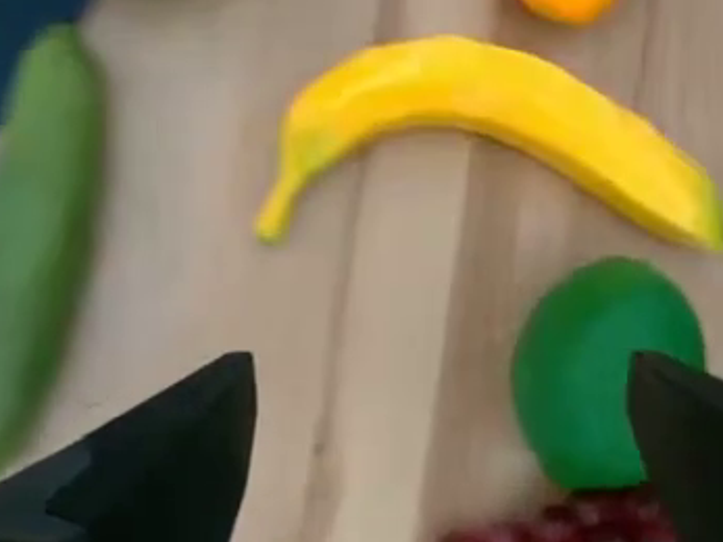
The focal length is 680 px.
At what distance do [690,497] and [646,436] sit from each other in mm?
12

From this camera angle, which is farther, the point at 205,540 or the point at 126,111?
the point at 126,111

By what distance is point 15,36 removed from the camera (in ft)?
0.837

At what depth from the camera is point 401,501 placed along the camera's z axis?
27.2 cm

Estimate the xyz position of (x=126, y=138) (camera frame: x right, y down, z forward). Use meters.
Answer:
(-0.091, -0.051, 0.262)

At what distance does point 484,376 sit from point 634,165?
0.335 ft

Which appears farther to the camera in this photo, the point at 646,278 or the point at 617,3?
the point at 617,3

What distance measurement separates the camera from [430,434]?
0.900ft

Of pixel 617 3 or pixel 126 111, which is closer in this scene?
pixel 126 111

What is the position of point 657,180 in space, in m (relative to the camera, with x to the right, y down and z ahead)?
(0.114, -0.035, 0.257)

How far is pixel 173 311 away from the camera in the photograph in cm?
26.2

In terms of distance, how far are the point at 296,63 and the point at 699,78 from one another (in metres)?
0.178

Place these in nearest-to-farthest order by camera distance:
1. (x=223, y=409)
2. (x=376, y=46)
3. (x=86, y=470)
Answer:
(x=86, y=470) → (x=223, y=409) → (x=376, y=46)

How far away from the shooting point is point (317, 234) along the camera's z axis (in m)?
0.271

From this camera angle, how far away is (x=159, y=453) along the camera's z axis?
0.071 m

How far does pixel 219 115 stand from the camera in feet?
0.875

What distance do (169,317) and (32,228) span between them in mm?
60

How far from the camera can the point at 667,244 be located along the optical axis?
11.45 inches

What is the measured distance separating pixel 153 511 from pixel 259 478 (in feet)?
0.668

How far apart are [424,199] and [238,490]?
7.69 inches

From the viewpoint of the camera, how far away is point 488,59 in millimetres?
248

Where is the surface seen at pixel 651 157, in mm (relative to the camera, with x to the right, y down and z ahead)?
(112, -44, 256)

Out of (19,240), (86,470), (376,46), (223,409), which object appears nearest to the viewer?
(86,470)
